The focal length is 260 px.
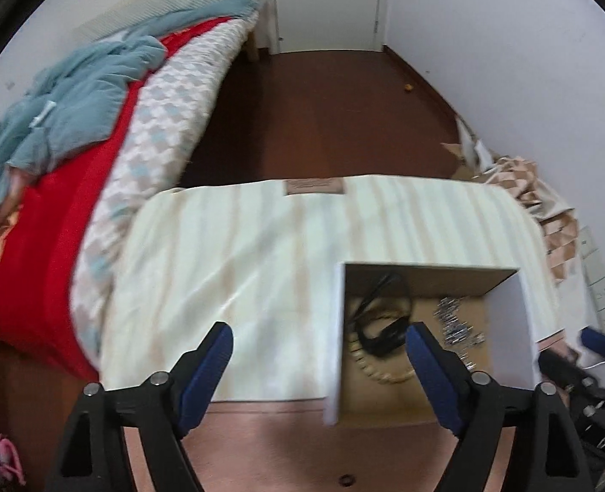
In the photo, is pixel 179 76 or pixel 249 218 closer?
pixel 249 218

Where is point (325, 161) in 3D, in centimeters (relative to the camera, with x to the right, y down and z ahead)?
(9.0, -33.7, 100.6)

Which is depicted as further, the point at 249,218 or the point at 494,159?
the point at 494,159

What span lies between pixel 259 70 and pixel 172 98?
138.8 centimetres

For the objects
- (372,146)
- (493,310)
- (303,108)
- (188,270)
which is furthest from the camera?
(303,108)

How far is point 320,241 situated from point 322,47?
2173mm

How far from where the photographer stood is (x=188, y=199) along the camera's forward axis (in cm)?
32.9

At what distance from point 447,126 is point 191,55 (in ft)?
4.09

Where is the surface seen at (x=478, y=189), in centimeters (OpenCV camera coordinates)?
(25.6, -8.5, 31.5)

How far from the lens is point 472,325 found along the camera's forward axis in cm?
22.5

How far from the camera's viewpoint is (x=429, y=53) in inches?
44.46

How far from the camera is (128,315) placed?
0.25 m

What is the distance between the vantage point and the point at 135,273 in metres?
0.27

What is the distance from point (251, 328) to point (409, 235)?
0.660 feet

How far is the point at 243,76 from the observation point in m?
1.50

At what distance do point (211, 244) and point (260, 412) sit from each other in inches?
7.41

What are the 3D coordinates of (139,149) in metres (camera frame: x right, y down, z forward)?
(-0.294, -0.175, 0.381)

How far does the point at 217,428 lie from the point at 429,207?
13.59 inches

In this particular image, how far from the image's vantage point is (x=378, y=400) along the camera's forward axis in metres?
0.20

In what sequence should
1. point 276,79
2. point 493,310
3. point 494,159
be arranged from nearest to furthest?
point 493,310
point 494,159
point 276,79

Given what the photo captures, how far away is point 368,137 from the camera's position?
108.0cm

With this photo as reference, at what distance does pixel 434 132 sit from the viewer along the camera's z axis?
111.0 centimetres
